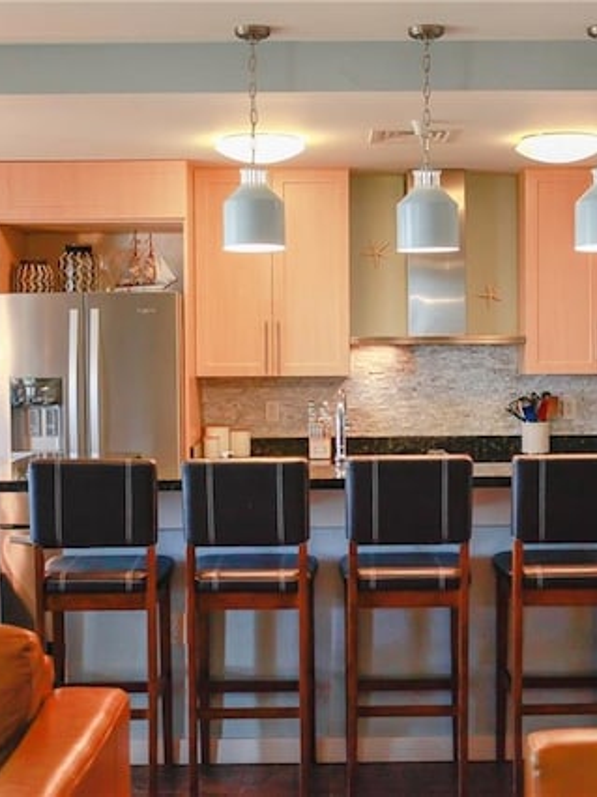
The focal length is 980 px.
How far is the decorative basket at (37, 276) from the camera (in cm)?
489.8
